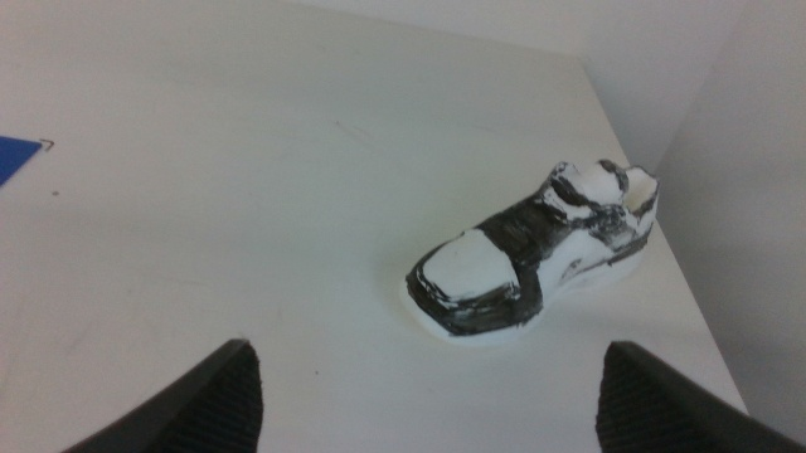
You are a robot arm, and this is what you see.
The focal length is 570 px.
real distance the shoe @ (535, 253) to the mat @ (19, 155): 30.8 cm
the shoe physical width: 5.4 cm
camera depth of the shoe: 27.9 cm
